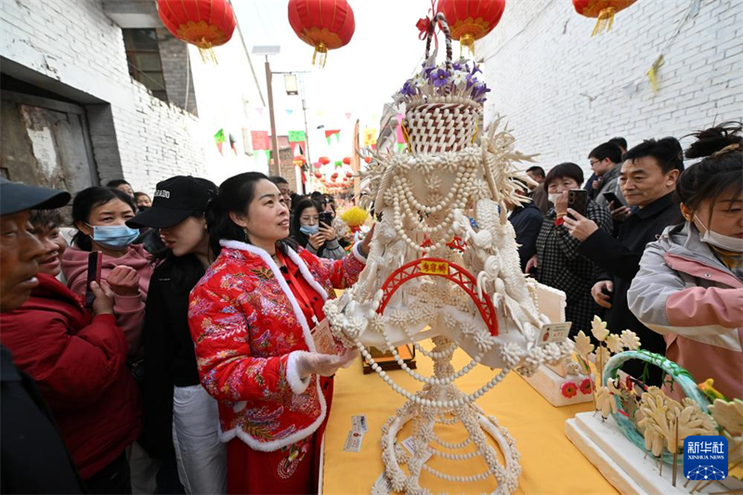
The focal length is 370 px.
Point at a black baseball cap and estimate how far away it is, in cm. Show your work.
Pixel: (175, 201)
Edges: (129, 226), (213, 182)
Apparent size = sqrt((213 - 129)**2 + (226 - 182)**2) = 95 px
Real size ~ 25.4 cm
Depth = focal length * real size / apparent size = 370 * 25.4 / 95 = 98.9 cm
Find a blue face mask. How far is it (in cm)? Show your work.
Pixel: (113, 235)
Edges: (93, 233), (138, 236)
Apparent size = sqrt((138 - 93)**2 + (236 - 233)**2) = 45 px
Real size ~ 14.1 cm
Depth = focal length * real size / apparent size = 370 * 14.1 / 45 = 115.9 cm
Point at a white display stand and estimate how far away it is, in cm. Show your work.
Pixel: (554, 386)
Edges: (518, 373), (592, 400)
Apparent size = sqrt((592 - 518)**2 + (400 - 373)**2) = 79 px
Real size ~ 22.2 cm
Depth = focal length * real size / apparent size = 370 * 22.2 / 79 = 104.0 cm
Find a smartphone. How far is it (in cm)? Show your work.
Pixel: (93, 275)
Edges: (88, 306), (96, 251)
Apparent size = sqrt((96 - 88)**2 + (306 - 251)**2) = 56 px
Real size ~ 15.5 cm
Depth = focal length * real size / apparent size = 370 * 15.5 / 56 = 102.4 cm
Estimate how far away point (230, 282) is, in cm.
87.0
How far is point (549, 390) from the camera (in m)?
1.054
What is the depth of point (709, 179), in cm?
82.8
